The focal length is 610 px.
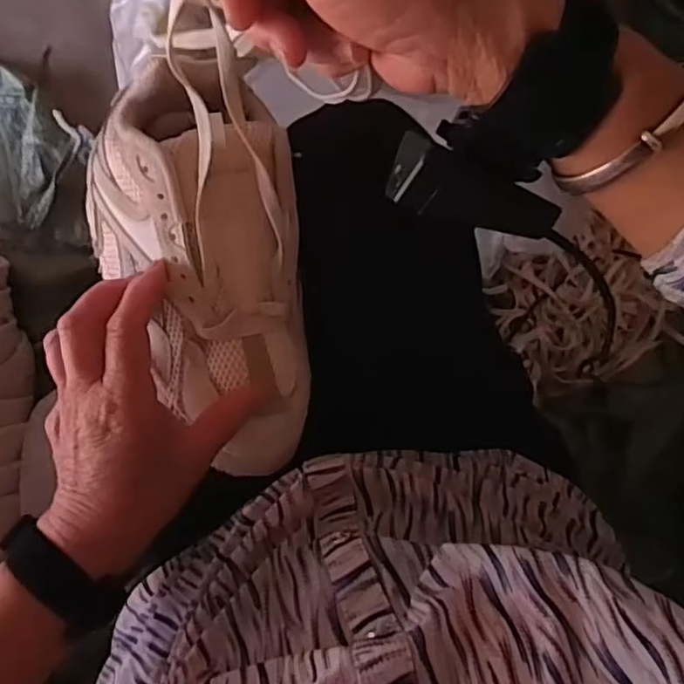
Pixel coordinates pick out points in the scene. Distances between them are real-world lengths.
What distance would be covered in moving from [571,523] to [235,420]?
0.226 meters

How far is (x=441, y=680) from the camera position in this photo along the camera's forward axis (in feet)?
0.847

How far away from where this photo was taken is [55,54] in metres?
0.785

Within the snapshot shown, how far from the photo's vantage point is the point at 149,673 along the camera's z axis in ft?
1.200

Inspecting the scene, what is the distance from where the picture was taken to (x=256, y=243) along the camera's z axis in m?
0.355

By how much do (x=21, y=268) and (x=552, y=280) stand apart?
652 mm

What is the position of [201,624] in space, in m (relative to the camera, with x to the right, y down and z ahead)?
(-0.079, 0.158, 0.344)

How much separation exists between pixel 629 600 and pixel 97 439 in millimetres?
257

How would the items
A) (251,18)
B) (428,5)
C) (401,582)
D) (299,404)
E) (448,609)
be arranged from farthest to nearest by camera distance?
(299,404), (401,582), (448,609), (251,18), (428,5)

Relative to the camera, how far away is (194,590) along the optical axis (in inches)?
14.55

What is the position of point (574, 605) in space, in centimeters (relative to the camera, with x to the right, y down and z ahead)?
(10.1, 11.4, 26.6)

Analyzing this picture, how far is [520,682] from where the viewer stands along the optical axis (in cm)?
25.1

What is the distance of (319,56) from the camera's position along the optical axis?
246mm

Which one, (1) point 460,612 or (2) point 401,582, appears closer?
(1) point 460,612

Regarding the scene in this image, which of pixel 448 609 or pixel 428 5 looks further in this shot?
pixel 448 609

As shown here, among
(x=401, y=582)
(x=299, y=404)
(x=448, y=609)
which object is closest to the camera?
(x=448, y=609)

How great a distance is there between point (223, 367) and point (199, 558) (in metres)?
0.122

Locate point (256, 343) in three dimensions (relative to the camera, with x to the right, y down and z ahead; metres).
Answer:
(-0.050, 0.001, 0.363)

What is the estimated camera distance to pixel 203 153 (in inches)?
12.55

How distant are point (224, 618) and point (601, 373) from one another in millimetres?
632

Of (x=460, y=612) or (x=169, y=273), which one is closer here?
(x=460, y=612)

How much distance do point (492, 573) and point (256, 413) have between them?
0.153 meters

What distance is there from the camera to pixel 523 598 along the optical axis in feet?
0.900
